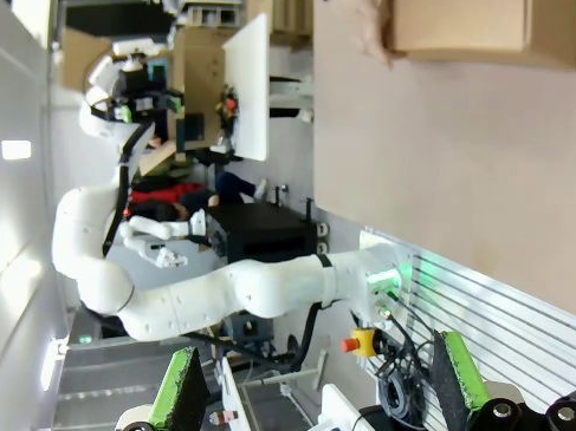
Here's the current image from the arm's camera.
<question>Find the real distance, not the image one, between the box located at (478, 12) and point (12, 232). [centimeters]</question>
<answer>about 409.9 centimeters</answer>
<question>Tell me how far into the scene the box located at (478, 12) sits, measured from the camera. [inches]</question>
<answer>about 15.8 inches</answer>
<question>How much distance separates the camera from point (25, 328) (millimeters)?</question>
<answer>about 3420 millimeters</answer>
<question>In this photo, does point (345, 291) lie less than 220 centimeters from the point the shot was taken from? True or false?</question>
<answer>true</answer>
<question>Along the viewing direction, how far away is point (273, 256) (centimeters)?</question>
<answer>about 289.8 centimeters</answer>
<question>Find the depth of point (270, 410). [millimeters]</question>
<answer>about 3580 millimeters</answer>
